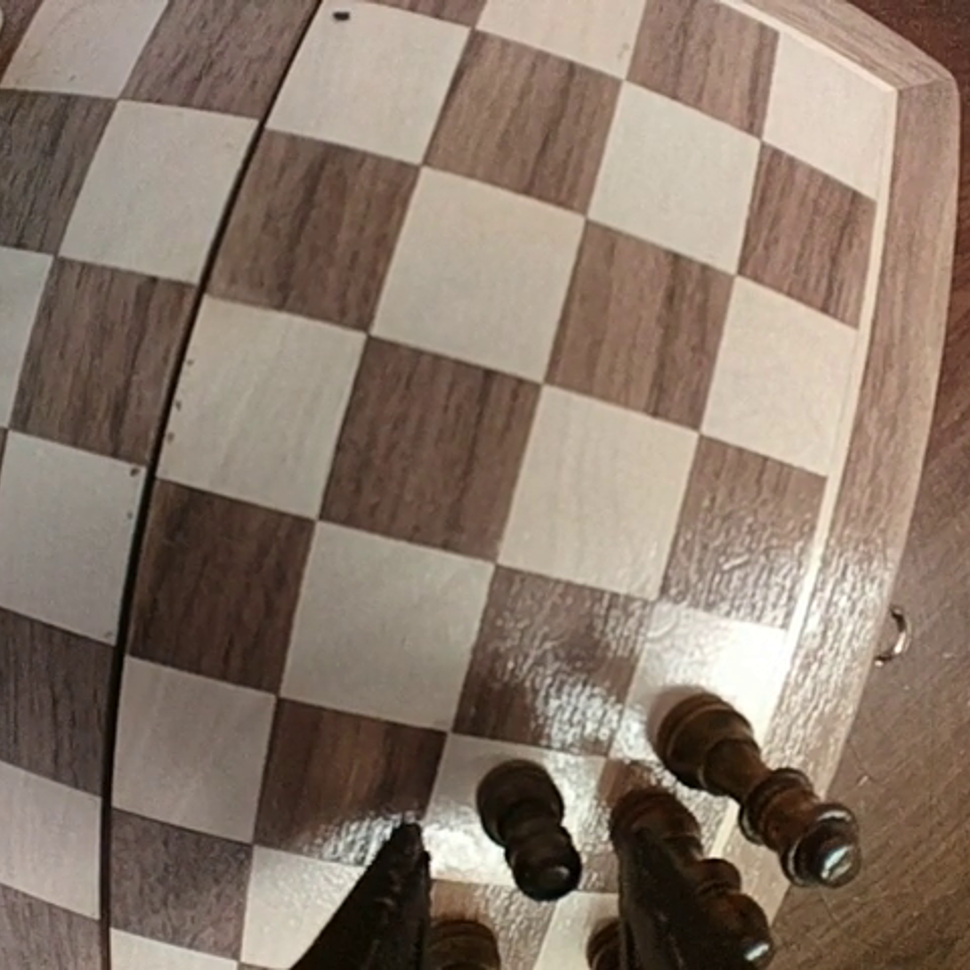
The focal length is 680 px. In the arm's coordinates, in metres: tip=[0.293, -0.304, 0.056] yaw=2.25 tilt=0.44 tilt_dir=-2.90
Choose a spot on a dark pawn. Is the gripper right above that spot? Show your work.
Dark pawn: pixel (526, 825)
Going straight down, the gripper lands at: (527, 857)
Gap right in the image ≈ 0.002 m
Gap up in the image ≈ 0.002 m
Image right, in the arm's axes = (cos(yaw), sin(yaw)) = (cos(2.25), sin(2.25)) = (-0.628, 0.778)
Image up, in the arm's axes = (-sin(yaw), cos(yaw)) = (-0.778, -0.628)
Move = gap right × image right + gap up × image up = 0.002 × (-0.628, 0.778) + 0.002 × (-0.778, -0.628) = (-0.003, 0.000) m
Target = tip + move = (0.293, -0.304) + (-0.003, 0.000) = (0.290, -0.304) m
Distance to move = √((-0.003)² + 0.000²) = 0.003 m
Lined up (within 0.02 m)? 0.003 < 0.02, so yes
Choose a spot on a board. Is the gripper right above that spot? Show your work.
Board: pixel (463, 386)
Going straight down, the gripper lands at: (527, 857)
Gap right in the image ≈ -0.006 m
Gap up in the image ≈ 0.072 m
Image right, in the arm's axes = (cos(yaw), sin(yaw)) = (cos(2.25), sin(2.25)) = (-0.628, 0.778)
Image up, in the arm's axes = (-sin(yaw), cos(yaw)) = (-0.778, -0.628)
Move = gap right × image right + gap up × image up = -0.006 × (-0.628, 0.778) + 0.072 × (-0.778, -0.628) = (-0.052, -0.050) m
Target = tip + move = (0.293, -0.304) + (-0.052, -0.050) = (0.241, -0.354) m
Distance to move = √((-0.052)² + (-0.050)²) = 0.072 m
Lined up (within 0.02 m)? 0.072 ≥ 0.02, so no
